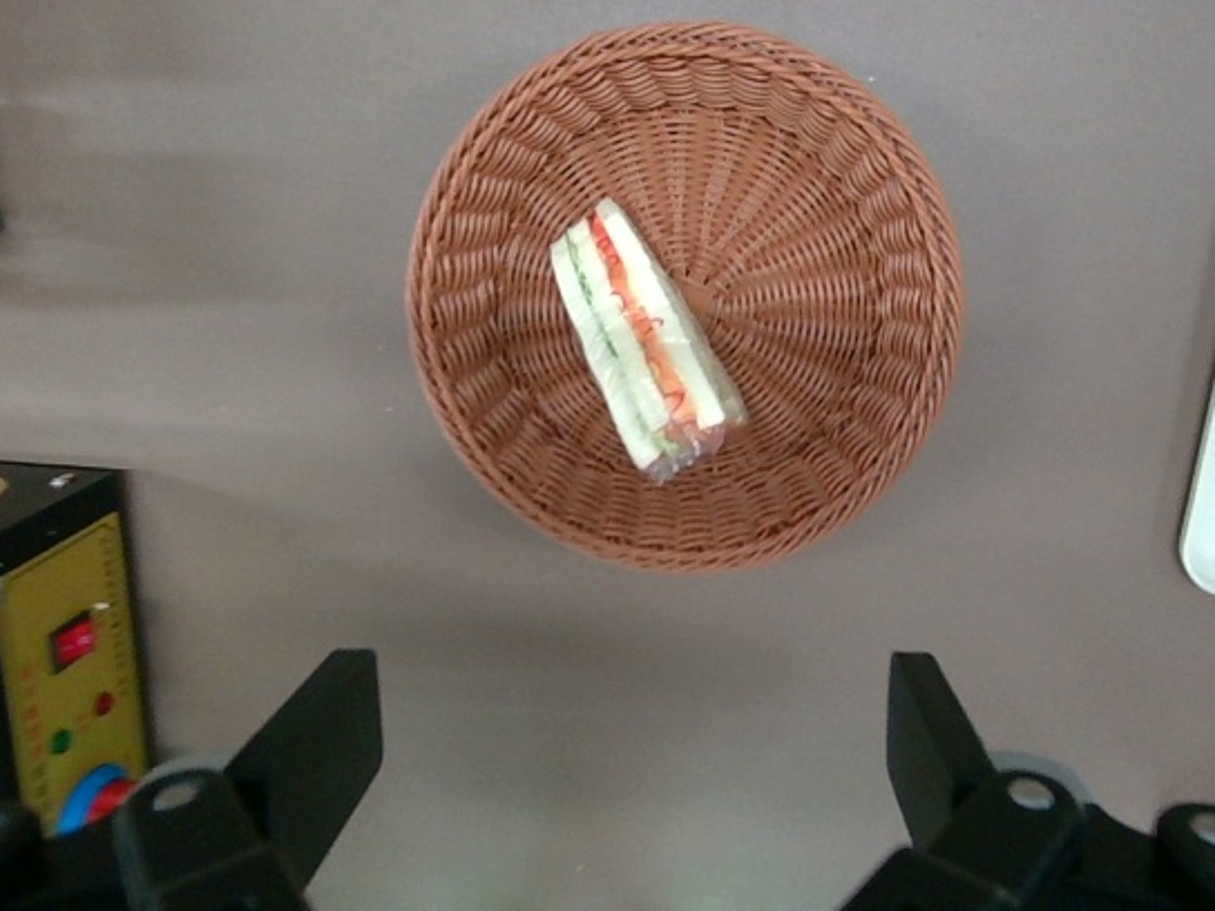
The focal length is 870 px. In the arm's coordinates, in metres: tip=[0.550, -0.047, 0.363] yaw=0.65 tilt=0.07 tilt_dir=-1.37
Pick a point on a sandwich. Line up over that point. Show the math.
Sandwich: pixel (646, 336)
Where the gripper would land: (691, 380)
Error right in the picture ≈ -0.022 m
Error up in the picture ≈ 0.018 m
Picture right, in the arm's axes = (cos(yaw), sin(yaw)) = (cos(0.65), sin(0.65)) = (0.796, 0.605)
Picture up, in the arm's axes = (-sin(yaw), cos(yaw)) = (-0.605, 0.796)
Move = error right × picture right + error up × picture up = -0.022 × (0.796, 0.605) + 0.018 × (-0.605, 0.796) = (-0.028, 0.001) m
Target = tip + move = (0.550, -0.047) + (-0.028, 0.001) = (0.522, -0.046) m
Distance to move = √((-0.028)² + 0.001²) = 0.028 m
Lined up to begin with (within 0.02 m)? 0.028 ≥ 0.02, so no
